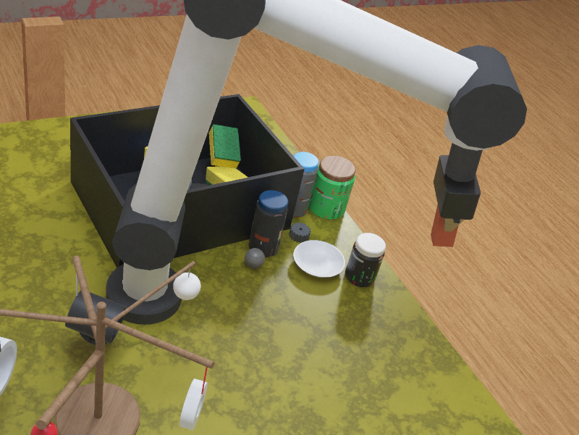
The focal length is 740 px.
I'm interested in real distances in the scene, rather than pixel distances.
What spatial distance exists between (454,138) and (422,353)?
50.0 cm

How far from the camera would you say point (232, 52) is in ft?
3.51

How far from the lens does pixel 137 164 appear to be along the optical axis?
1.70 meters

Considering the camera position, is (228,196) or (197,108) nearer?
(197,108)

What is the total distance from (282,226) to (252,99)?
0.63m

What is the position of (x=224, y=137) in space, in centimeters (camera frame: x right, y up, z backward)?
(-14.9, 18.2, -168.5)

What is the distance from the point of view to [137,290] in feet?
4.45

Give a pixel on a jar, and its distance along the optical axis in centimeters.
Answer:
(268, 222), 150.5 centimeters

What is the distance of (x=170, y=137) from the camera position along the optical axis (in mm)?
1143

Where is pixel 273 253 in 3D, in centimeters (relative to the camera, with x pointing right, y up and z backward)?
(-3.5, -7.6, -156.9)

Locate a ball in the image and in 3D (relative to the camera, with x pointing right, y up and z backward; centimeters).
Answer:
(254, 258), at (-7.2, -8.4, -151.5)

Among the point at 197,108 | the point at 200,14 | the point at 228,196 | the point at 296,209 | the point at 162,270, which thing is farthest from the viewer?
the point at 296,209

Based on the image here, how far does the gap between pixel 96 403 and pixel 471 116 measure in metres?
0.72

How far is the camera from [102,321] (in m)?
1.04

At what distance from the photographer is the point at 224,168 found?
1.68 meters

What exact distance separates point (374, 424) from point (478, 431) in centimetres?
19.5

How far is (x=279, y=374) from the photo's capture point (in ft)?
4.42

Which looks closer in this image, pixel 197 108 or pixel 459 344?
pixel 197 108

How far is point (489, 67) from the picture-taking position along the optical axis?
3.519 feet

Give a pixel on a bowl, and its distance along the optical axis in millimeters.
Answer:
(319, 259), 1597 millimeters
